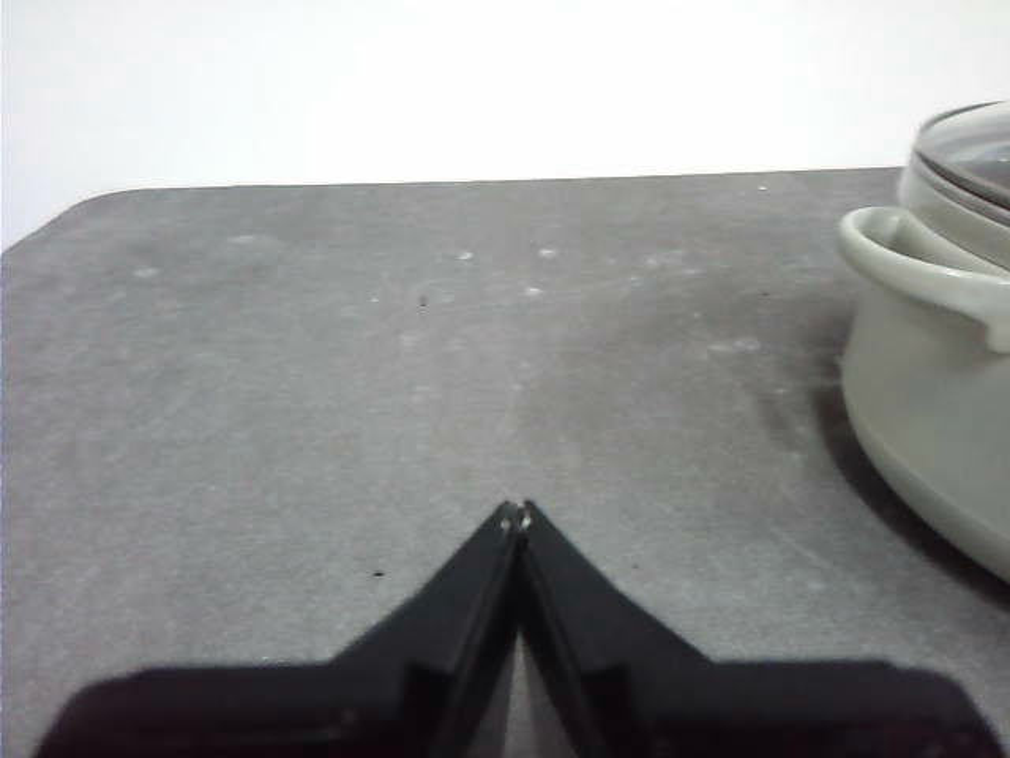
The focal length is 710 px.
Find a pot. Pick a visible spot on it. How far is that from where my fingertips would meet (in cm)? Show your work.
Where the fingertips would meet: at (516, 524), depth: about 13.3 cm
Pot: at (930, 395), depth: about 26.0 cm
Ahead = object depth - fingertip depth = 26.0 - 13.3 = 12.7 cm
Right of the fingertips: about 14.9 cm
Down from the fingertips: about -2.1 cm
Total distance = sqrt(ahead^2 + right^2 + down^2) = sqrt(12.7^2 + 14.9^2 + (-2.1)^2) = 19.7 cm
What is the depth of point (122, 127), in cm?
70.5
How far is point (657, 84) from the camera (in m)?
0.706
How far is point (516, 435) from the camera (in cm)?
36.3
